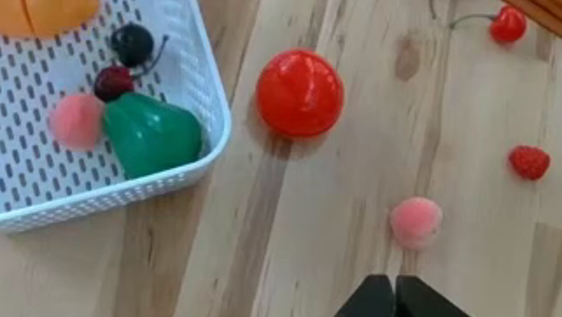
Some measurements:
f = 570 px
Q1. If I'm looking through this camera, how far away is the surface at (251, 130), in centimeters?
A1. ~37.5 cm

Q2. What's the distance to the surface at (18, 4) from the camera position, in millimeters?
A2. ~343 mm

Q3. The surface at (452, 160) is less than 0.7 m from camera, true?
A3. yes

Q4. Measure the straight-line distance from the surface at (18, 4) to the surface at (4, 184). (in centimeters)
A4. ~10.1 cm

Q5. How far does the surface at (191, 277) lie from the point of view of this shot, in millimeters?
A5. ~345 mm

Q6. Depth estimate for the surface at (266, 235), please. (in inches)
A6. ~14.1 in

